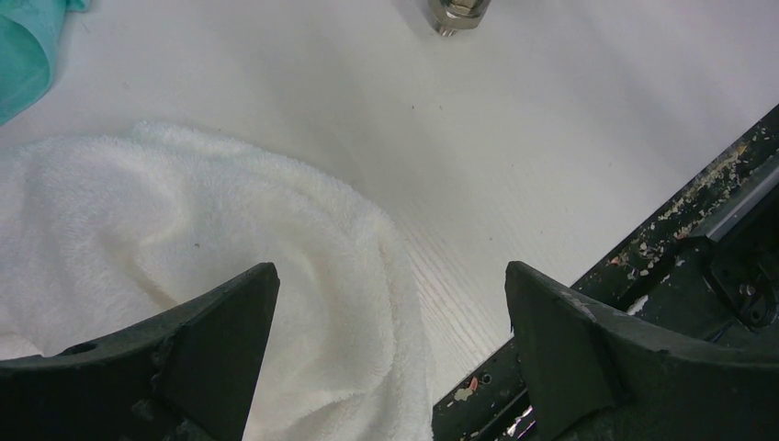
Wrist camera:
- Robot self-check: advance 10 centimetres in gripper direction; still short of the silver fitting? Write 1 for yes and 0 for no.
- 1
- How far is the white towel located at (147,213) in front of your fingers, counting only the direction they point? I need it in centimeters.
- 3.1 centimetres
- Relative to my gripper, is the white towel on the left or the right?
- Left
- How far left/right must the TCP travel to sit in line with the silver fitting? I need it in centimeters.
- Right by 4.5 centimetres
